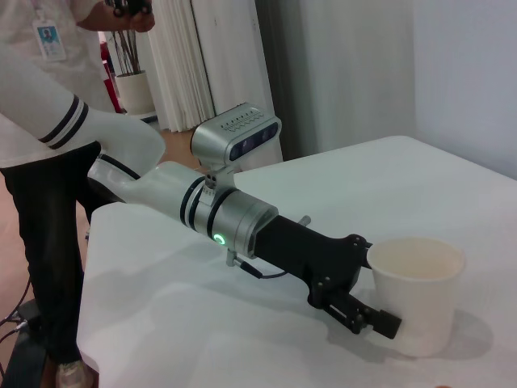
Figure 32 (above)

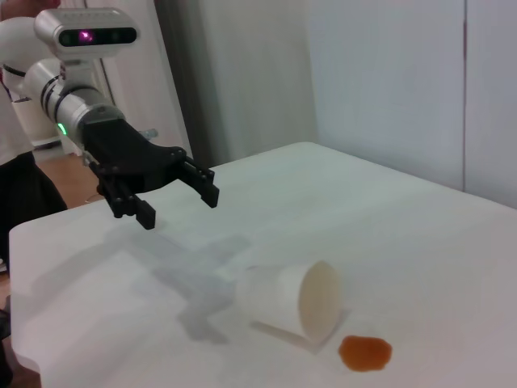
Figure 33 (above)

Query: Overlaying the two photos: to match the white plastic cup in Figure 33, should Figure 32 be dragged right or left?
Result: left
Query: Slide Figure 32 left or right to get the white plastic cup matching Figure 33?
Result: left
